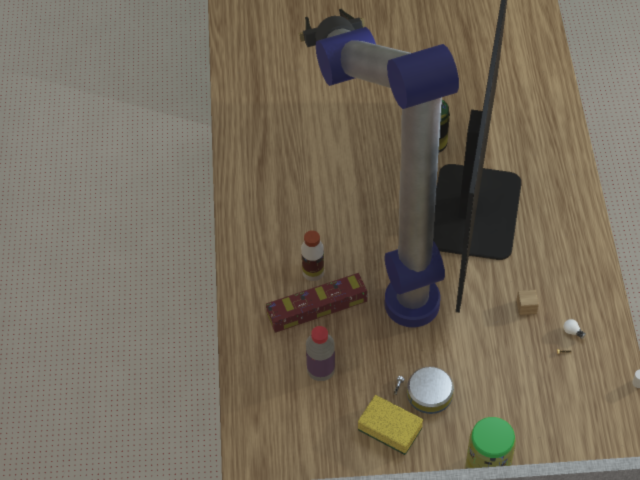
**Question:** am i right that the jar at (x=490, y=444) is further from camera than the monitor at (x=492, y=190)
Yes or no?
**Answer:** No

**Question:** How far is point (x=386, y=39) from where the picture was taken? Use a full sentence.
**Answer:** Point (x=386, y=39) has a depth from the camera of 3.10 meters.

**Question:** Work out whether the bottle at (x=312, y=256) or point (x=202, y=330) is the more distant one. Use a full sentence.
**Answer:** Checking the bottle at (x=312, y=256) against point (x=202, y=330), the farther from the camera turns out to be point (x=202, y=330).

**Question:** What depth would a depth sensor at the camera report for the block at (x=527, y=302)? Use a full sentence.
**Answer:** The depth of the block at (x=527, y=302) is 2.65 meters.

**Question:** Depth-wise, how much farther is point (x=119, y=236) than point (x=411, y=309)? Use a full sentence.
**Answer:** Depth-wise, point (x=119, y=236) exceeds point (x=411, y=309) by 1.31 meters.

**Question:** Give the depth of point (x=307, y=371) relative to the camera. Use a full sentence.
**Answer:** Point (x=307, y=371) appears at a camera distance of 2.61 meters.

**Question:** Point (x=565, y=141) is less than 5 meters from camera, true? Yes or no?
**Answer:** Yes

